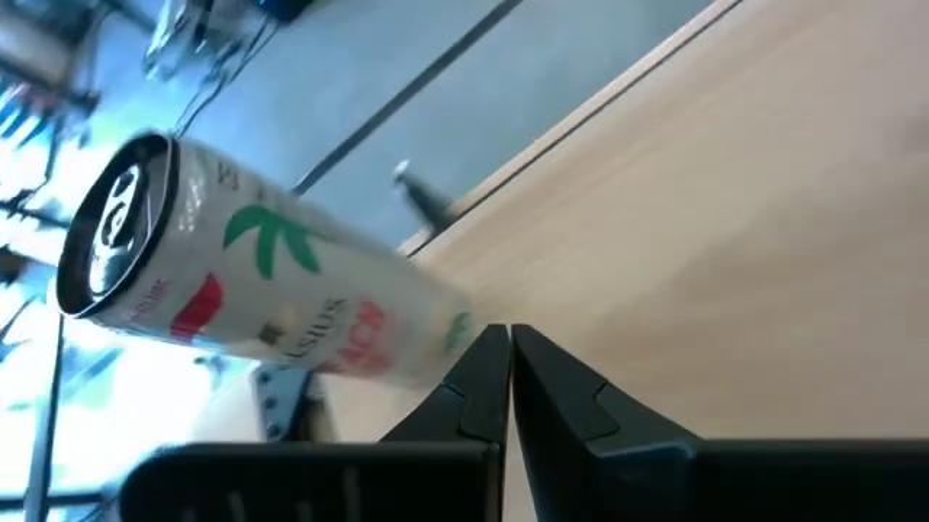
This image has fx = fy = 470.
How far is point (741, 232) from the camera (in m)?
0.190
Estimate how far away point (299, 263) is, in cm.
13.5
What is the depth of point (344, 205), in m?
1.662
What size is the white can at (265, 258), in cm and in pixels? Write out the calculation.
Actual size ≈ 14.2 cm
Edge pixels: (75, 219), (464, 300)
Size in the image = √((464 - 75)² + (300 - 219)²) = 397 px
